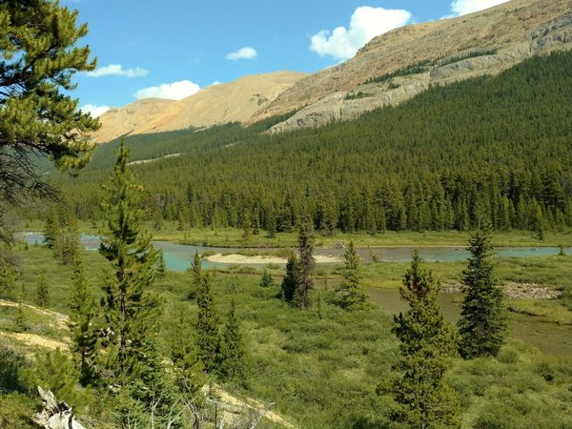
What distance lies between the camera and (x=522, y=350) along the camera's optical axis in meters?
34.1

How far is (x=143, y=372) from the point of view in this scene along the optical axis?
1679cm

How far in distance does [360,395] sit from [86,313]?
16.3 meters

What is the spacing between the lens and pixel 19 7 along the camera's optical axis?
839 cm

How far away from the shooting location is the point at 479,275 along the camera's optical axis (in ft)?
110

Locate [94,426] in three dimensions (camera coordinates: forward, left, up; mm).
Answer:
(11145, 4866, -5403)

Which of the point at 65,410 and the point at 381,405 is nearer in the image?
the point at 65,410

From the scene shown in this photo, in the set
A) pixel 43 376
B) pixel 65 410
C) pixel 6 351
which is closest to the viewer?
pixel 65 410

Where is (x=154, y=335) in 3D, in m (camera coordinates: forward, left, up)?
(18.45, 5.51, -5.08)

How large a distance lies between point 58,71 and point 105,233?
10852 mm

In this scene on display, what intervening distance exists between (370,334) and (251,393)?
51.6 feet

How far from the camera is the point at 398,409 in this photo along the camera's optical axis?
2370 cm

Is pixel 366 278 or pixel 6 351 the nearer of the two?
pixel 6 351

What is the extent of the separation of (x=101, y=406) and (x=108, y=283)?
5607 mm

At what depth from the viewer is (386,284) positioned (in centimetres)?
6106

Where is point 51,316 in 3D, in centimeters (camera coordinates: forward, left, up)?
(2871, 1543, -667)

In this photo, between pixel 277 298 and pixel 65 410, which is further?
pixel 277 298

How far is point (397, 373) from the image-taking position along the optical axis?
2833cm

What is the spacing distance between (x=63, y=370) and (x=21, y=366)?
533 cm

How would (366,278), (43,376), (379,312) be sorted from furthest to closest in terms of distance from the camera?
(366,278) > (379,312) > (43,376)

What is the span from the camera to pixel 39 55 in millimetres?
8267

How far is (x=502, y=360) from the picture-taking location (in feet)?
104

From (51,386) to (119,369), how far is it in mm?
8068
